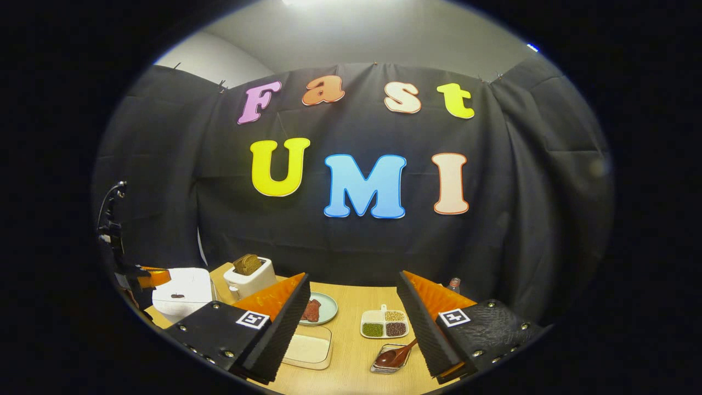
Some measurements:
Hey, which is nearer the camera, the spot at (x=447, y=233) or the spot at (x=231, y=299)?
spot at (x=231, y=299)
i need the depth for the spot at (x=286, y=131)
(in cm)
74.1
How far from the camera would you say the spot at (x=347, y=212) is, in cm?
72.9
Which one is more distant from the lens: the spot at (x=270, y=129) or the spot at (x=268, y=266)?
spot at (x=270, y=129)
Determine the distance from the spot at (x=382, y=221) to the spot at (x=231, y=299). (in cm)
72.5
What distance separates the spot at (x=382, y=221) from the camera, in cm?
71.7
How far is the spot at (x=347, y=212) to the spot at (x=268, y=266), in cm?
40.2
